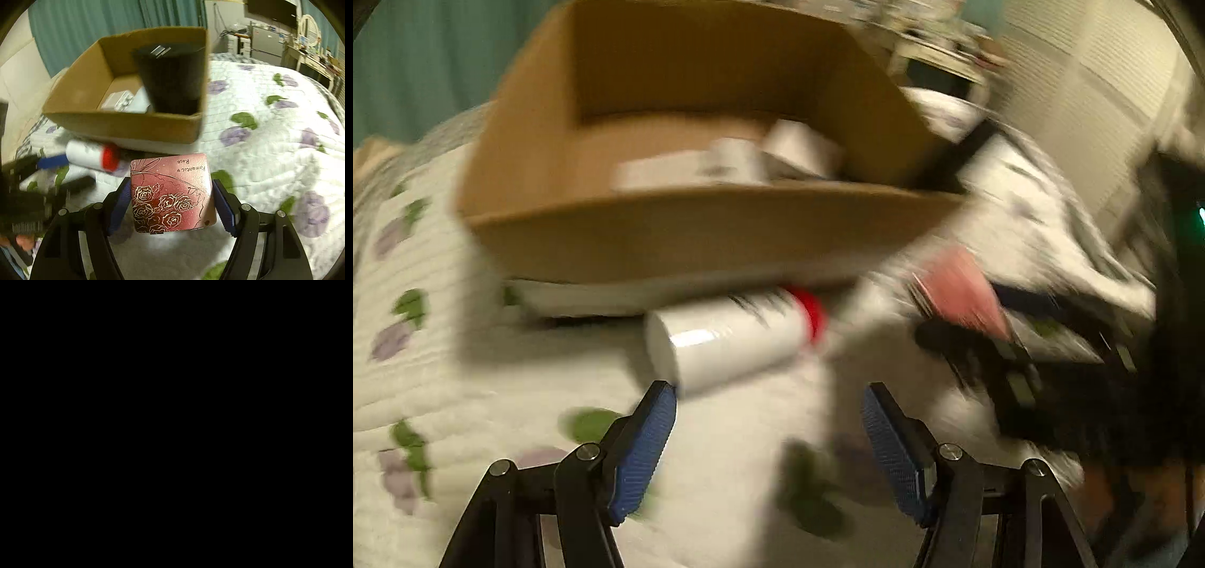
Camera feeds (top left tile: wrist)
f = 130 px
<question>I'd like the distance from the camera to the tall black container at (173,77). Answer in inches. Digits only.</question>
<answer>2.5</answer>
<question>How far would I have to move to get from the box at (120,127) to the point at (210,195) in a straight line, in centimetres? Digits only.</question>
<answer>9.0</answer>
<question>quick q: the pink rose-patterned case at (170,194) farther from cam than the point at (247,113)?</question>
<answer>No</answer>
